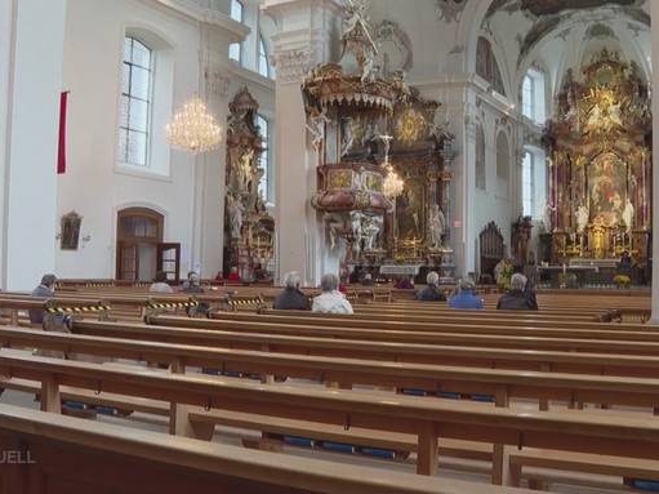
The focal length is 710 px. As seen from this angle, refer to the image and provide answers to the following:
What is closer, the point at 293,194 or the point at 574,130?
the point at 293,194

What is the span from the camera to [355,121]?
17.7 m

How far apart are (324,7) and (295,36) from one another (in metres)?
0.96

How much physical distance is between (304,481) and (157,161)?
60.5 feet

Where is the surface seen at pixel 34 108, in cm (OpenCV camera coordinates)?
(-438, -204, 1057)

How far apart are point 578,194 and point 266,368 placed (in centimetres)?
2776

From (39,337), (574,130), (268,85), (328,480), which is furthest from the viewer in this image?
(574,130)

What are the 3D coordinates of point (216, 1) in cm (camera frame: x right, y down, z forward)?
(-326, -704, 2042)

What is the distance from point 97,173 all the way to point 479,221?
12590 mm

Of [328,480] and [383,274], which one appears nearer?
[328,480]

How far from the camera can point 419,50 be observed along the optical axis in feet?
72.0

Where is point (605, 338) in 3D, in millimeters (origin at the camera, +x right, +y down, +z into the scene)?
(1746, 579, 4475)

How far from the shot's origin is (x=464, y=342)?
4168mm

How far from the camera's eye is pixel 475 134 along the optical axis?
74.5 feet

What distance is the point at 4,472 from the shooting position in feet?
5.43

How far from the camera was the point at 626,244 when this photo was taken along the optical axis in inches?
1072

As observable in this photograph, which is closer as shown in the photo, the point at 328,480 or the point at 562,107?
the point at 328,480

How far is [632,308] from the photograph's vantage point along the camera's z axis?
9.16 metres

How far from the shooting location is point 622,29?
27823 millimetres

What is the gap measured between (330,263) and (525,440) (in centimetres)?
1500

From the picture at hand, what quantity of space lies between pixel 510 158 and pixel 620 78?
6.04 meters

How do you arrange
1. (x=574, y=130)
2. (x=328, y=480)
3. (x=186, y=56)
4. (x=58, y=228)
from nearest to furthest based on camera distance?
(x=328, y=480) → (x=58, y=228) → (x=186, y=56) → (x=574, y=130)

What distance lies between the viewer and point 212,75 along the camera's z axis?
1985 cm
